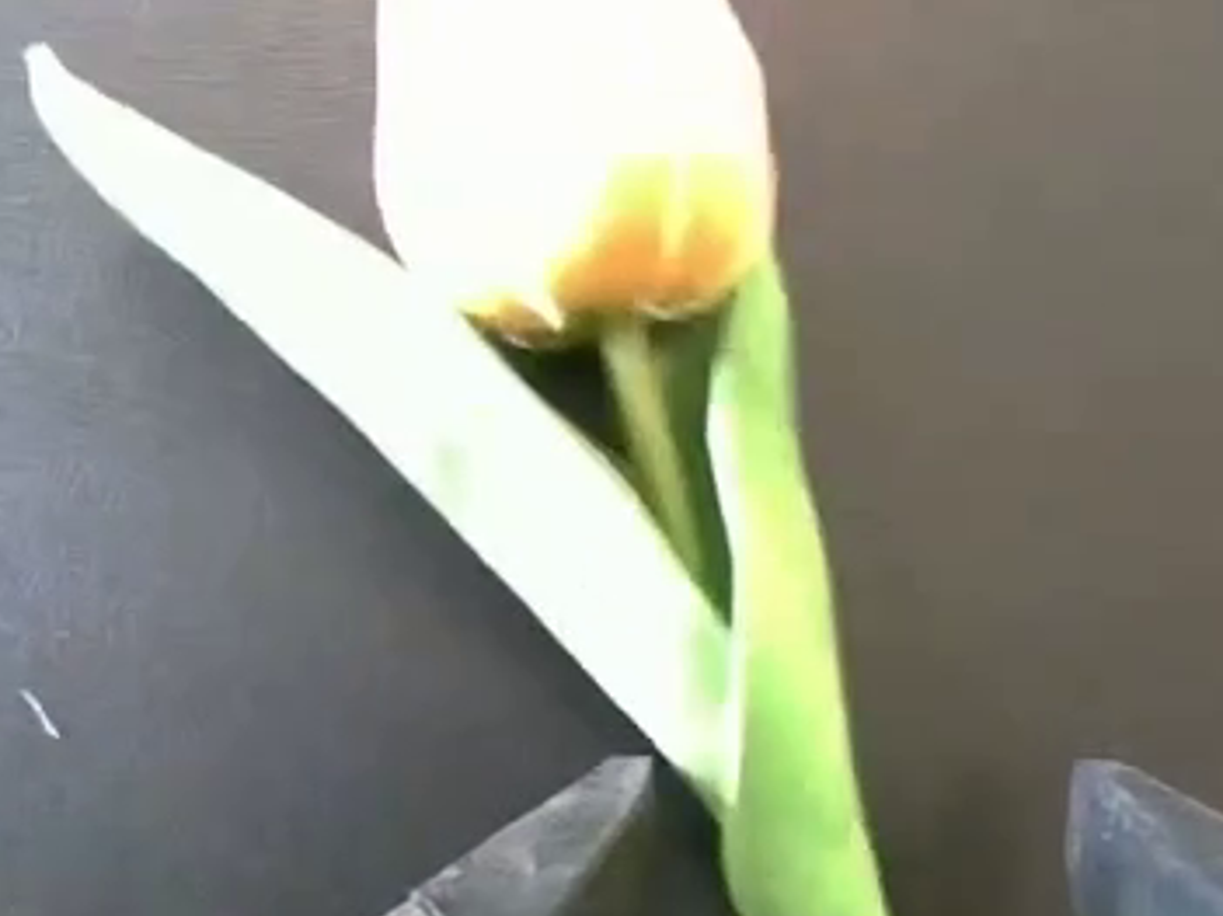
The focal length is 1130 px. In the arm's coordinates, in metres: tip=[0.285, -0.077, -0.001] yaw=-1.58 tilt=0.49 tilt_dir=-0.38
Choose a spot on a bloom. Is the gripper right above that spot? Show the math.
Bloom: at (576, 144)
Where the gripper would land: (878, 819)
Gap right in the image: about -0.030 m
Gap up in the image: about 0.057 m
Image right, in the arm's axes = (cos(yaw), sin(yaw)) = (cos(-1.58), sin(-1.58)) = (-0.009, -1.000)
Image up, in the arm's axes = (-sin(yaw), cos(yaw)) = (1.000, -0.009)
Move = gap right * image right + gap up * image up = -0.030 * (-0.009, -1.000) + 0.057 * (1.000, -0.009) = (0.057, 0.029) m
Target = tip + move = (0.285, -0.077) + (0.057, 0.029) = (0.342, -0.048) m
Distance to move = sqrt(0.057^2 + 0.029^2) = 0.064 m
Lined up (within 0.02 m)? 0.064 >= 0.02, so no
